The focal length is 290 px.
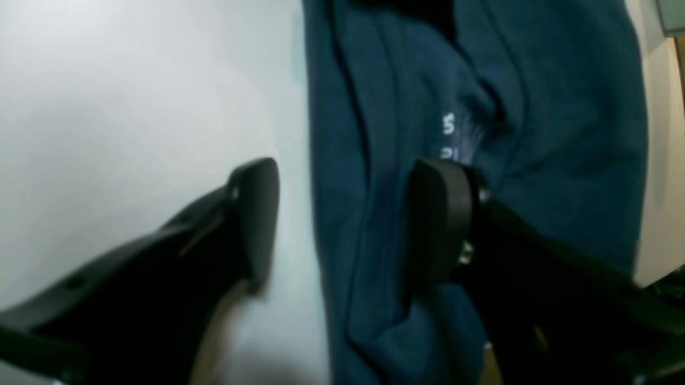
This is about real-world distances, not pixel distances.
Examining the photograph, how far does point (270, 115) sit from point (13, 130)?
0.082m

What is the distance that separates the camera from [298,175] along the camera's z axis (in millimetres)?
125

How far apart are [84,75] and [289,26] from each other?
7.9 centimetres

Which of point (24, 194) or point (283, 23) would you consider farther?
point (283, 23)

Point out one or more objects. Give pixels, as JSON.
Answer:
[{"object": "white label", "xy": [448, 124]}]

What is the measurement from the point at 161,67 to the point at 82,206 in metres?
0.057

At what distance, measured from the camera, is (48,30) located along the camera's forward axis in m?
0.095

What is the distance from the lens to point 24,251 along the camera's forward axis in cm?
9.1

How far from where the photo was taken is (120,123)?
0.102 metres

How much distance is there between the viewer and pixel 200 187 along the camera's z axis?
113 mm

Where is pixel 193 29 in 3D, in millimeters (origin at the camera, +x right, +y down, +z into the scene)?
(-61, -65, 113)

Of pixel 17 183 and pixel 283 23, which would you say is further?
pixel 283 23

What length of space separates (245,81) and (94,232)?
0.256ft

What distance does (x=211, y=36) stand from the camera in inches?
4.55

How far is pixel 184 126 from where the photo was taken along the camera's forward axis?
0.111m

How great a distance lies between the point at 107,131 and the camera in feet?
0.331

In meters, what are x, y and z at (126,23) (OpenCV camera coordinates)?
(-0.081, -0.062, 0.104)
